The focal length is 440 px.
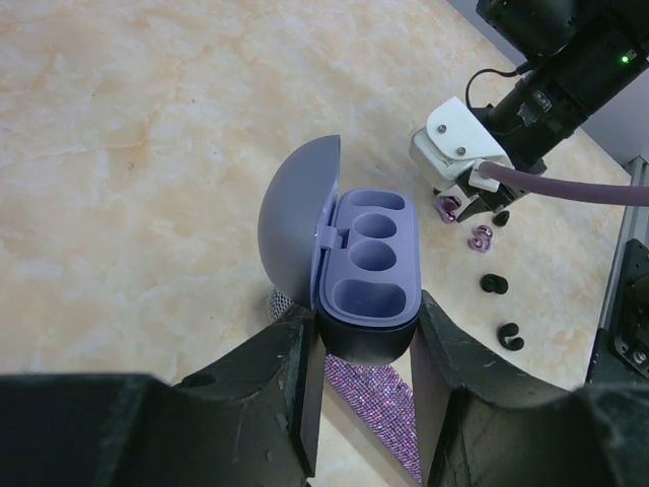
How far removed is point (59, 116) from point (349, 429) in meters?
0.311

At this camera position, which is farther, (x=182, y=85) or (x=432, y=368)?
(x=182, y=85)

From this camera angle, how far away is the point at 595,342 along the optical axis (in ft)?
1.493

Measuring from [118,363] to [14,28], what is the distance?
0.272 m

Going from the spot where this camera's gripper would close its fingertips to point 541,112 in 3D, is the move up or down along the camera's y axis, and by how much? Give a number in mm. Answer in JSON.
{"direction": "up", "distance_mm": 115}

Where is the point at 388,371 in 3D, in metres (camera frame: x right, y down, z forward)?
(0.045, 0.090, 0.303)

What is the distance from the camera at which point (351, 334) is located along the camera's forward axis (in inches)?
4.26

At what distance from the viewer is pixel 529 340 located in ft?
1.370

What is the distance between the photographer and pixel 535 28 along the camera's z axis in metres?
0.275

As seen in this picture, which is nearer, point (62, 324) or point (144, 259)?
point (62, 324)

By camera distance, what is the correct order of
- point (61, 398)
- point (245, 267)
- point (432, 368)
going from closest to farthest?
point (61, 398) → point (432, 368) → point (245, 267)

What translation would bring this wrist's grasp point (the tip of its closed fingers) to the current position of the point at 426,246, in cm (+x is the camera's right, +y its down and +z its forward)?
(8.5, -1.7, 27.1)

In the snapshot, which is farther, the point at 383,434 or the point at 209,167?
the point at 209,167

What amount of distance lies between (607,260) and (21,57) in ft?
2.086

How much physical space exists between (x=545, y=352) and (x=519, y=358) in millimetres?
37

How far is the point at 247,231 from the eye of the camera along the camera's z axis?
1.162 feet

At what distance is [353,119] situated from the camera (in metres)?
0.456

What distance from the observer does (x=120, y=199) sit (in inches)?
12.86

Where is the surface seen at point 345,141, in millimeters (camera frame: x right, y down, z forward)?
(22, -102, 438)

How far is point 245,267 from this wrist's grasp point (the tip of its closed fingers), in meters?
0.204

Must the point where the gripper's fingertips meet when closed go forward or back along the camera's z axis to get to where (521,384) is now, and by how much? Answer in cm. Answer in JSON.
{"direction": "back", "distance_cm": 7.9}

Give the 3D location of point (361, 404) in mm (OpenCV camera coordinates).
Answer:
(26, 109, 296)

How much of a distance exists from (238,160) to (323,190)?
0.277 meters

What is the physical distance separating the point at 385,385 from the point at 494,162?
0.167m

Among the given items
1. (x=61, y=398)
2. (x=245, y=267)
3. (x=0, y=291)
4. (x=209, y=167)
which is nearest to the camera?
(x=61, y=398)

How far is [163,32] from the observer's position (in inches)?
16.12

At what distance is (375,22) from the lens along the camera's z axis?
0.551 m
